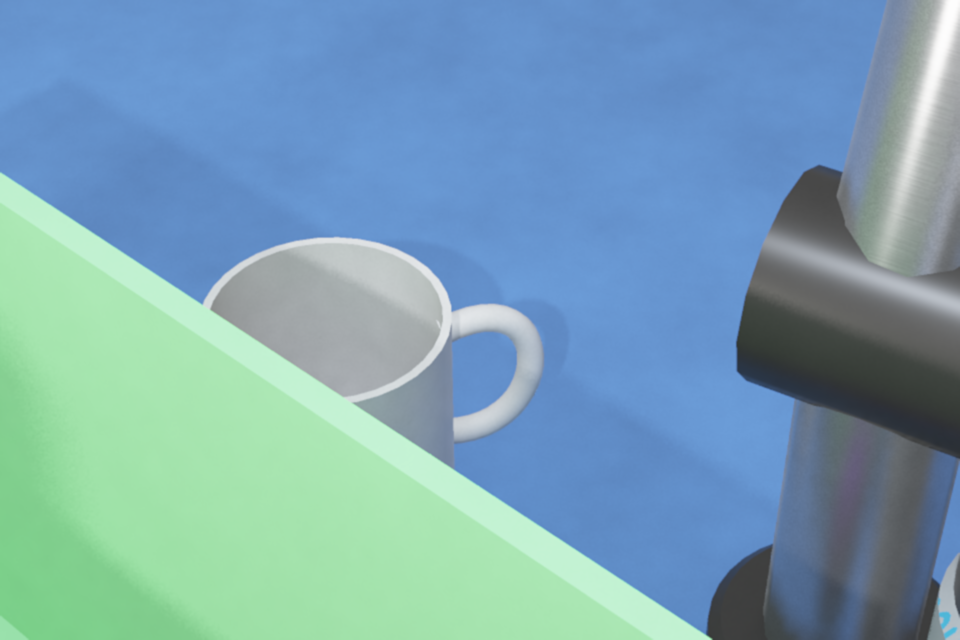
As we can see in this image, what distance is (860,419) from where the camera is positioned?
52.4 cm

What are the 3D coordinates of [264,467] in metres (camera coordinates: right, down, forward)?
(-0.053, 0.036, 0.462)

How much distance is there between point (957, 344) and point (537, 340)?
21.9 cm

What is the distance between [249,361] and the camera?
0.444m

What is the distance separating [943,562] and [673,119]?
0.287 meters

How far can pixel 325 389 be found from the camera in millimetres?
436

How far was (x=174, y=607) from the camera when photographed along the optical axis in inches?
21.61

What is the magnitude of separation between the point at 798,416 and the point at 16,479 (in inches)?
9.48

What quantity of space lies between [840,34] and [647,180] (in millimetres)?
159

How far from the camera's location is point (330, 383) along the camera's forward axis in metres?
0.726

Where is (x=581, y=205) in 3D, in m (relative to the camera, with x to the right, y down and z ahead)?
(0.045, -0.051, 0.843)

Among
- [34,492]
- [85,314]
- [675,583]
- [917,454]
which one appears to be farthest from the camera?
[675,583]

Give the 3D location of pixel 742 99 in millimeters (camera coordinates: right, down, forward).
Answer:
(126, -106, 904)

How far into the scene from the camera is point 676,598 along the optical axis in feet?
2.208

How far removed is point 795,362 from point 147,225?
40.0cm

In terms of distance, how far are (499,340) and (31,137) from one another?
0.856 feet

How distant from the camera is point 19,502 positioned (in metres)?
0.593

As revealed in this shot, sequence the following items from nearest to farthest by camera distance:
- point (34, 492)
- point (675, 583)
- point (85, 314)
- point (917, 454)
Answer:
point (85, 314) → point (917, 454) → point (34, 492) → point (675, 583)

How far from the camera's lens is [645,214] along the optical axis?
2.748 ft

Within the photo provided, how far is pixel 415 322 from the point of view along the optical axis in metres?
0.688

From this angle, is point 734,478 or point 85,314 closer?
point 85,314

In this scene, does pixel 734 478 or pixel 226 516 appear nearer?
pixel 226 516
